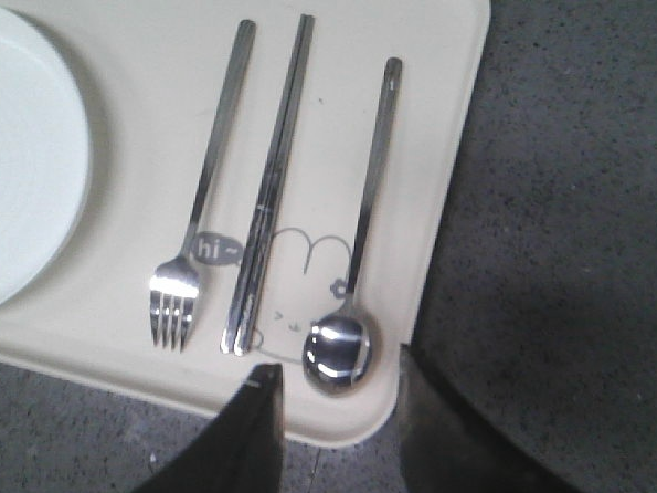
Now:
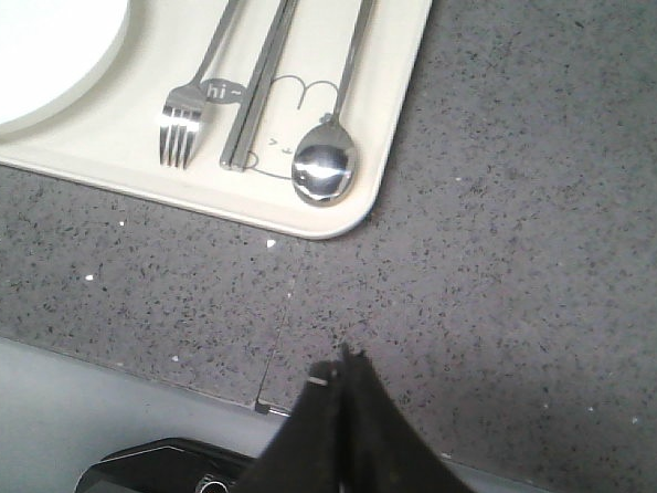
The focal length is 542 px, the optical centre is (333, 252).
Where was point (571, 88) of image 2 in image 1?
[623, 248]
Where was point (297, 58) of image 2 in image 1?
[299, 203]
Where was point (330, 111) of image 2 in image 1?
[342, 277]
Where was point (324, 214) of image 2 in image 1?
[338, 409]
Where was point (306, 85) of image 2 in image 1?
[312, 242]
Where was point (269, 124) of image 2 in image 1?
[273, 293]
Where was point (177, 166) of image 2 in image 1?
[173, 346]
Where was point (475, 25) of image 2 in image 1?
[511, 157]
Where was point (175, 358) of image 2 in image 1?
out of view
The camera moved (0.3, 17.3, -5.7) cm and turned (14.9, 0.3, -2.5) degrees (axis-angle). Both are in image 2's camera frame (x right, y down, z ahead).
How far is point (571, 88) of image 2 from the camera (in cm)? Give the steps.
In image 1: (623, 248)
Lens distortion: small
Corrected for the turn = (623, 248) rotated by (-14.9, -0.3, 2.5) degrees = (626, 405)
Shift in y = 405 − 88 = 317 px
Pixels from centre = 405 − 252 = 153 px
Depth = (focal length × move down − pixels from centre × move ahead) / shift = (542 × 17.3 − 153 × (-5.7)) / 317 = (9376.6 − (-872.1)) / 317 = 10248.7 / 317 = 32.3 cm
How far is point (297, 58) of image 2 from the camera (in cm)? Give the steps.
In image 1: (299, 203)
Lens distortion: small
Corrected for the turn = (299, 203) rotated by (-14.9, -0.3, 2.5) degrees = (295, 343)
Shift in y = 343 − 58 = 285 px
Pixels from centre = 343 − 252 = 91 px
Depth = (focal length × move down − pixels from centre × move ahead) / shift = (542 × 17.3 − 91 × (-5.7)) / 285 = (9376.6 − (-518.7)) / 285 = 9895.3 / 285 = 34.7 cm
